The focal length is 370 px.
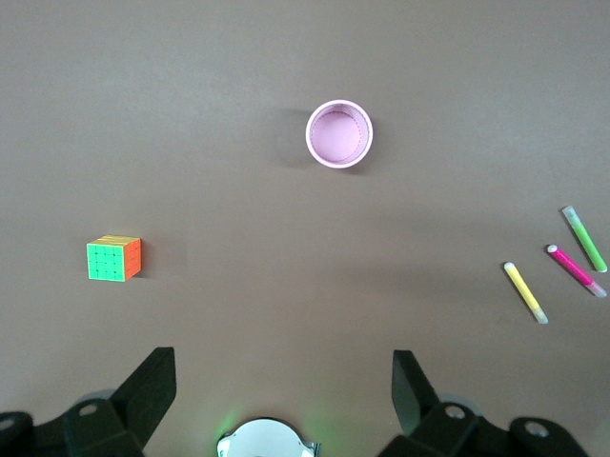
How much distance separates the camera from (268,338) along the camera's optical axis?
2.202ft

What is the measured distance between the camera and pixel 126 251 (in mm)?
598

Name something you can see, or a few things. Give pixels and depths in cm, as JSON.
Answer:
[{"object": "pink marker", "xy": [574, 271], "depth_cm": 62.1}, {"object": "pale pink cup", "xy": [338, 133], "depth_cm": 58.4}]

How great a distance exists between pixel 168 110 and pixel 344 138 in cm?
28.6

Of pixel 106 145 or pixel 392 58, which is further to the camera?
pixel 106 145

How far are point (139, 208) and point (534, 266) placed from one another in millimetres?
681

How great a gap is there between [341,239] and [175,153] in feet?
1.014

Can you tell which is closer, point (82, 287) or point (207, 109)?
point (207, 109)

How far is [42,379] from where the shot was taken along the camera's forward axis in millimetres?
704

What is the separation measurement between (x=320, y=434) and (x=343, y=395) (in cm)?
9.8

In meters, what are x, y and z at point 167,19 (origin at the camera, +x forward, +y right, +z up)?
(0.561, -0.216, 0.327)

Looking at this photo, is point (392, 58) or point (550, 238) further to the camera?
point (550, 238)

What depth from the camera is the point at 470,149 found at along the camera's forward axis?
59.0 centimetres

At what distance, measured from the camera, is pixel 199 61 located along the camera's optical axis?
0.573 m

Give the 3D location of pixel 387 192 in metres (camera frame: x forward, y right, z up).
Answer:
(0.609, 0.131, 0.066)

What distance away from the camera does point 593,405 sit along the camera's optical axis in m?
0.680

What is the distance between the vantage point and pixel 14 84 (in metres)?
0.588

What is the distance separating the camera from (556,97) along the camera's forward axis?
569 millimetres
